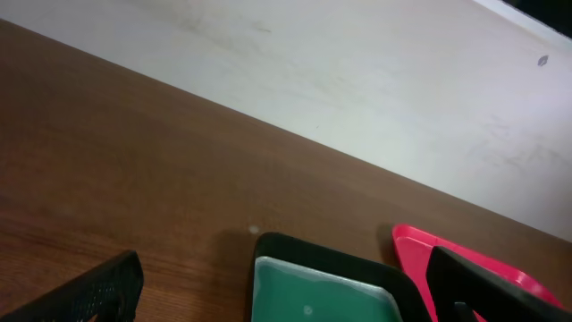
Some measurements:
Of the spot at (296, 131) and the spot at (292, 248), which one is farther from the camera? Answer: the spot at (296, 131)
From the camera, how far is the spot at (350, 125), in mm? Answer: 640 millimeters
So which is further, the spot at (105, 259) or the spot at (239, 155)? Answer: the spot at (239, 155)
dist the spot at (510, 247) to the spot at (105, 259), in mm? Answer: 743 millimeters
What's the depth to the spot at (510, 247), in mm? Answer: 617 millimeters
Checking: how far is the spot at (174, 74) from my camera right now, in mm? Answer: 587 millimeters
